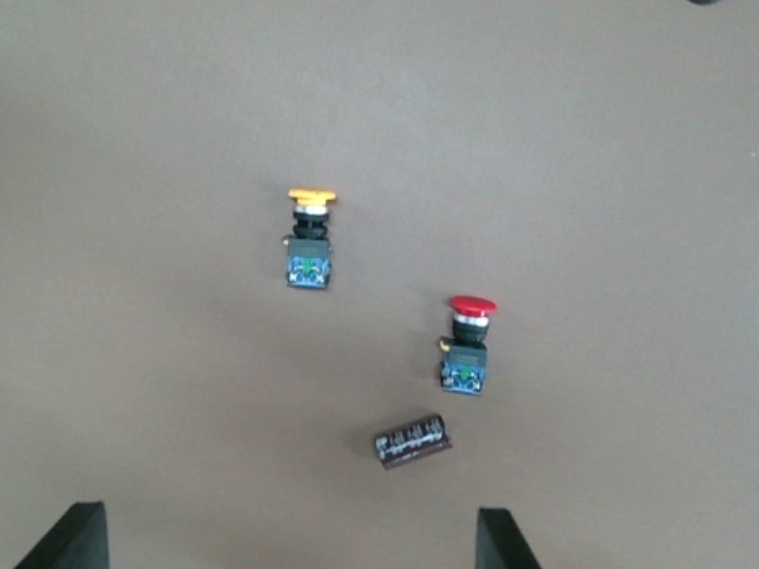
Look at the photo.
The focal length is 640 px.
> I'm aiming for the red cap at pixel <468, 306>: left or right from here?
right
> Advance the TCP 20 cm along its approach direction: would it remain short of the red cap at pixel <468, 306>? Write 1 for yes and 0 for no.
1
